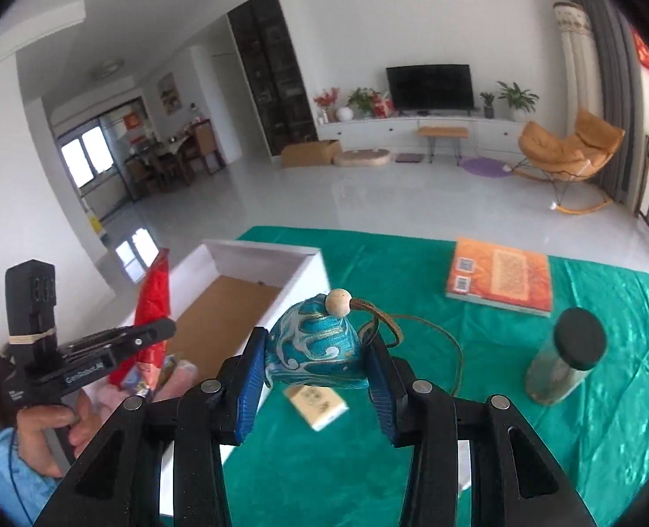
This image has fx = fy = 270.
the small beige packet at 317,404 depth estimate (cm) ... 32.0
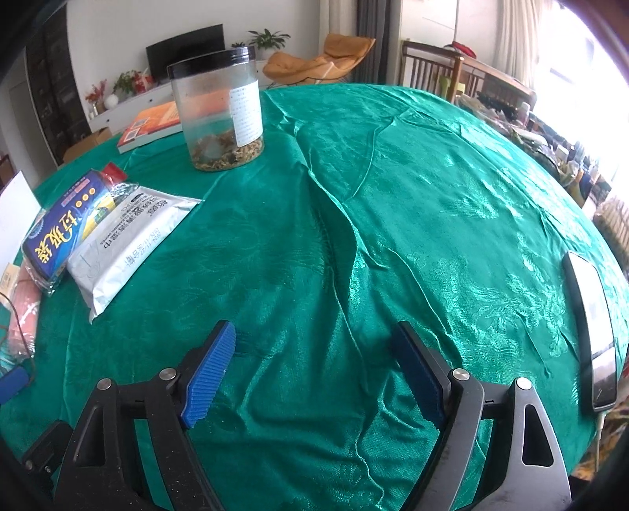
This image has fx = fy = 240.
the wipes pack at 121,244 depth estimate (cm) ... 13.2
